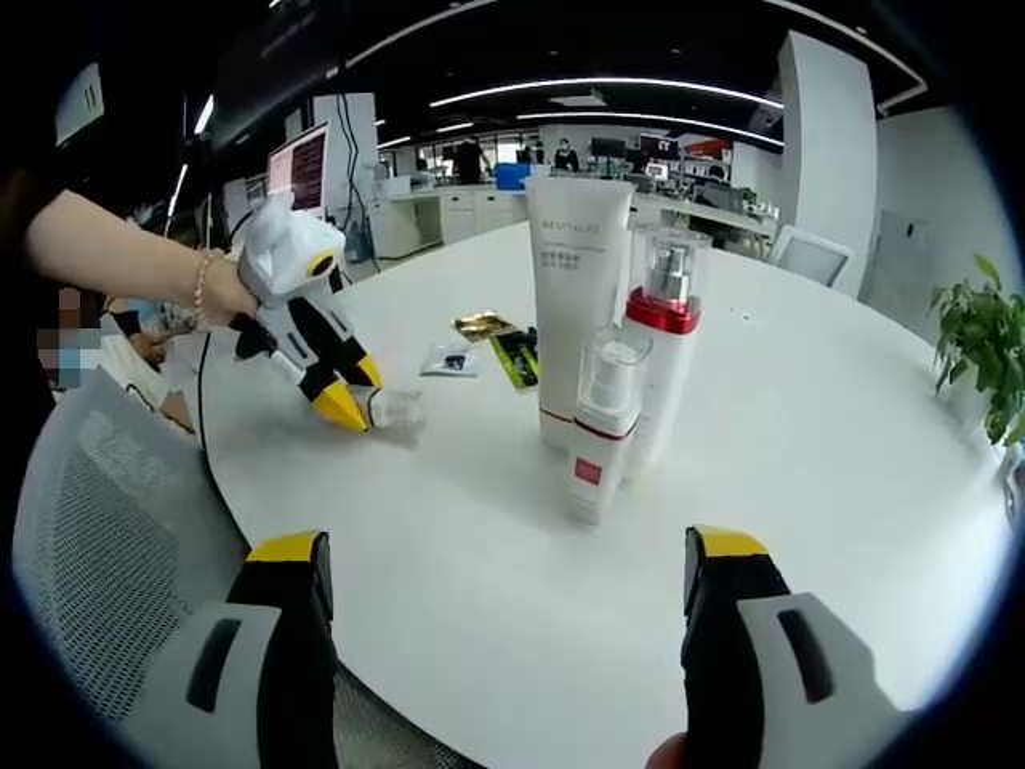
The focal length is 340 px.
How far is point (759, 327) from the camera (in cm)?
41.4
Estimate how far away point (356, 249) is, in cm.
359.2
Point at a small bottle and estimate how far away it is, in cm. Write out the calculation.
Pixel: (606, 415)
Edges: (574, 420), (633, 430)
Size in pixels = sqrt((633 - 574)^2 + (430 - 420)^2) = 60 px
Physical size ≈ 2.8 cm
Distance from the camera = focal length * physical size / size in pixels = 340 * 2.8 / 60 = 15.9 cm
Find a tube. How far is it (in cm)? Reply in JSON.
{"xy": [578, 215], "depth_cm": 16.1}
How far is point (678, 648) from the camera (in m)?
0.124
